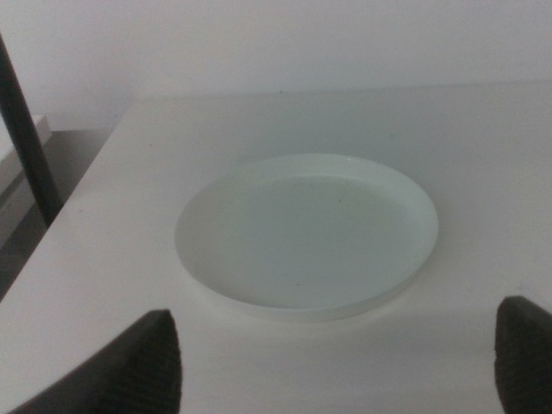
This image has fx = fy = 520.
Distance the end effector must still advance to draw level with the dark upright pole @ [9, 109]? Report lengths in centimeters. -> 27.8 cm
